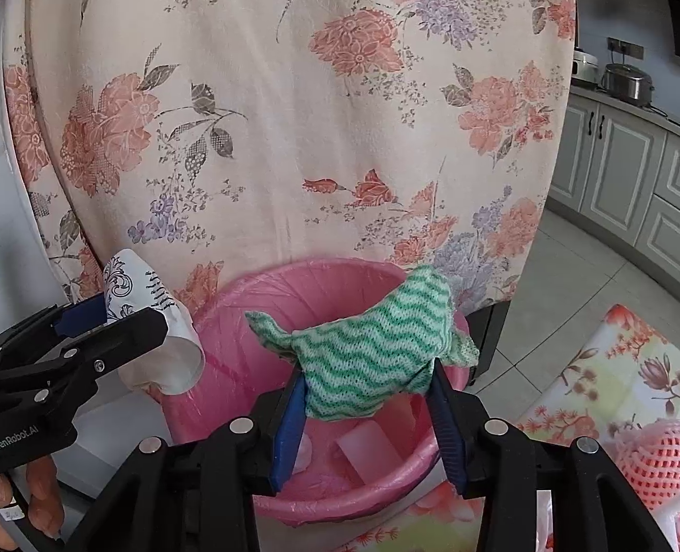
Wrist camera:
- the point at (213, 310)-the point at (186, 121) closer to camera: The point at (186, 121)
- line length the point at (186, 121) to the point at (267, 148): 3.2 inches
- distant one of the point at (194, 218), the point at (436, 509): The point at (194, 218)
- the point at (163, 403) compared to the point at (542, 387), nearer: The point at (163, 403)
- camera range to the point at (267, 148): 10.5 inches
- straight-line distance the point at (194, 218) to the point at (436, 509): 12.5 inches
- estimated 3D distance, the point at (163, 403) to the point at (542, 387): 39.9 inches
